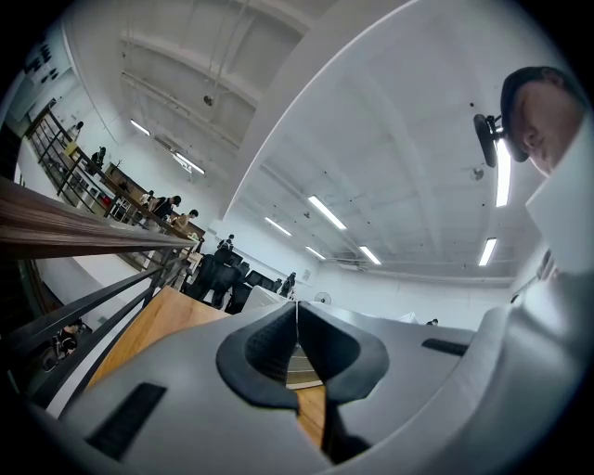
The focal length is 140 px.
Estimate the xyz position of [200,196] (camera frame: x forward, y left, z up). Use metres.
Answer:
(4.370, 3.489, 1.397)

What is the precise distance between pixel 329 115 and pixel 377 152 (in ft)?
3.46

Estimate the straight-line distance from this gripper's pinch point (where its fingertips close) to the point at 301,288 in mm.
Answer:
6295

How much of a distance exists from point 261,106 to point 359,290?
565.3cm

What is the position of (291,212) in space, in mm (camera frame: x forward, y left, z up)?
(5077, 182, 808)

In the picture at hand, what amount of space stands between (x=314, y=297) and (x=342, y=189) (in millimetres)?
4447

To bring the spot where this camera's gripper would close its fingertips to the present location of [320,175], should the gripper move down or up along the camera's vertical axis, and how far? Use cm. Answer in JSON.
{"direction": "up", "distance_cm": 145.3}

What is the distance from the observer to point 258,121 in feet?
3.31

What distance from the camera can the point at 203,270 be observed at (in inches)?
53.82

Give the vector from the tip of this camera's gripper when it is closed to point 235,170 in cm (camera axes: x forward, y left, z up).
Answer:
(168.3, 88.2, 97.4)

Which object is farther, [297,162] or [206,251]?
[206,251]

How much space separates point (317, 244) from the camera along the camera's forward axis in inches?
236.03

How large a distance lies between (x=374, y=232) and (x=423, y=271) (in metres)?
2.12

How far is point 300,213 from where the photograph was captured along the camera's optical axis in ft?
16.17

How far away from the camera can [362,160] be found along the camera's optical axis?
2.37 m

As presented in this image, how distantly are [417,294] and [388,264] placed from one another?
1404 millimetres

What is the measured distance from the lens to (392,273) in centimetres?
416.5

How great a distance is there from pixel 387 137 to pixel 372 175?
85.6cm

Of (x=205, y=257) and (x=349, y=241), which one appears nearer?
(x=205, y=257)

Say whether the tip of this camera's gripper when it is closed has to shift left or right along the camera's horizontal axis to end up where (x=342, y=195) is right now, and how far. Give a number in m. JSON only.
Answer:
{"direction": "right", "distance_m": 1.161}

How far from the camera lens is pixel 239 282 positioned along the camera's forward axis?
1575mm

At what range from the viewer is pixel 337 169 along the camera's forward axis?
2.79m

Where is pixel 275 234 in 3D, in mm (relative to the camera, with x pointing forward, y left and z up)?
(5840, 913, 27)

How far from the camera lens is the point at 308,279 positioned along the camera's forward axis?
580.6 cm

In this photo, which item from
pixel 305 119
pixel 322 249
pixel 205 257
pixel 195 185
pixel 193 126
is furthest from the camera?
pixel 322 249

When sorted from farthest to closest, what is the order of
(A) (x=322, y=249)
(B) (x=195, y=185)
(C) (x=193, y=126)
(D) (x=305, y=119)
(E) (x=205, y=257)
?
1. (A) (x=322, y=249)
2. (B) (x=195, y=185)
3. (C) (x=193, y=126)
4. (D) (x=305, y=119)
5. (E) (x=205, y=257)

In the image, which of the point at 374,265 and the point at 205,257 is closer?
the point at 205,257
